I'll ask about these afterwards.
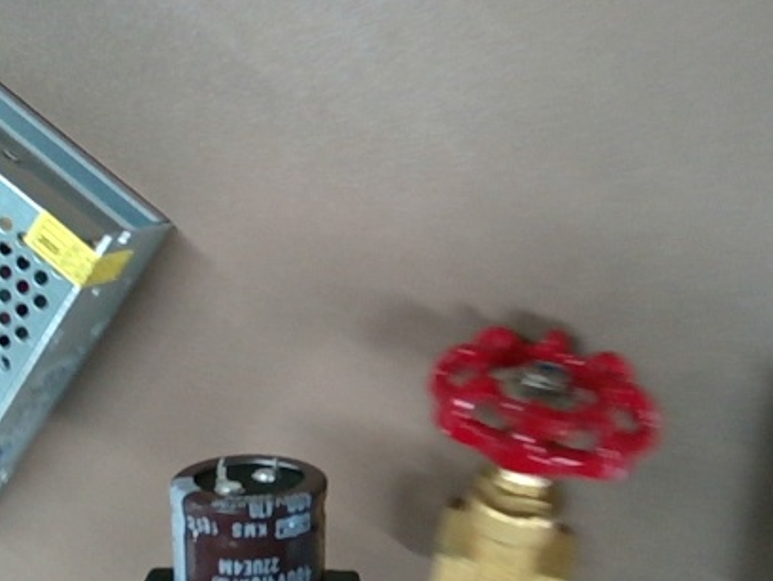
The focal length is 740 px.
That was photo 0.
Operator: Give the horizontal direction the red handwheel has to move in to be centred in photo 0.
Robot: Left
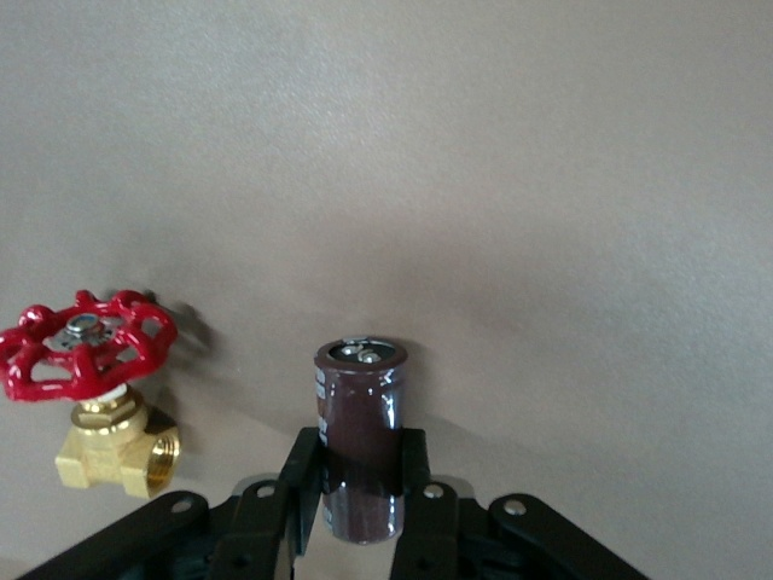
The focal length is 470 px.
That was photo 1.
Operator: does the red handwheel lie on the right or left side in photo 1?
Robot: Left
